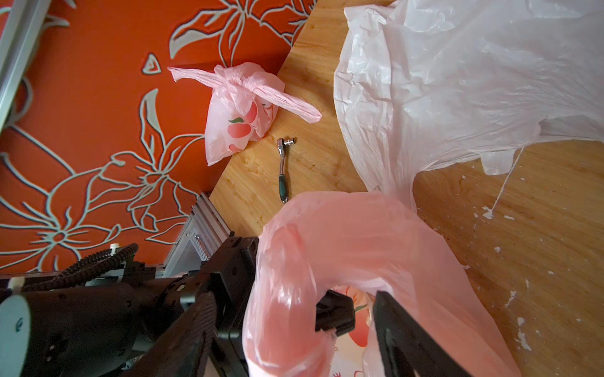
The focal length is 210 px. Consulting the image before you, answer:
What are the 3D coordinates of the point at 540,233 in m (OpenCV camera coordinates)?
(0.313, 0.060, 0.270)

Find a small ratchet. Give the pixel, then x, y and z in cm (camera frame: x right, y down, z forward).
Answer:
(282, 176), at (-3.2, -1.8, 50.3)

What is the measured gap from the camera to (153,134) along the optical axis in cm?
52.7

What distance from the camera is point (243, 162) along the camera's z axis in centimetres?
61.7

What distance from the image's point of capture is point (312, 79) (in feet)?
1.77

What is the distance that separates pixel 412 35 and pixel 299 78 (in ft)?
0.89

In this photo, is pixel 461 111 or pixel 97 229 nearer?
pixel 461 111

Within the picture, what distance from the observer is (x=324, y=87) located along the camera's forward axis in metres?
0.51

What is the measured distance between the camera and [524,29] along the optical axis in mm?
298

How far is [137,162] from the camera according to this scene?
53.1 cm

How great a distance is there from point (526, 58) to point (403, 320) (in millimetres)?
423

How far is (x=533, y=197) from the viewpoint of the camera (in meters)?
0.28

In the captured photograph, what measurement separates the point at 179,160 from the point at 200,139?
82 mm

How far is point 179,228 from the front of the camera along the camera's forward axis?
0.70m

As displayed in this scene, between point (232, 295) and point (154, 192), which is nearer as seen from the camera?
point (232, 295)

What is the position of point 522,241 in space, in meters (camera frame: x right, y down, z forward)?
(0.298, 0.070, 0.277)

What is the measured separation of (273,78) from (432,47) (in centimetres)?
31.1

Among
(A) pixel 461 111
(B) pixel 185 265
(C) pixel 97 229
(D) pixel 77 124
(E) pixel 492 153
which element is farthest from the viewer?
(B) pixel 185 265
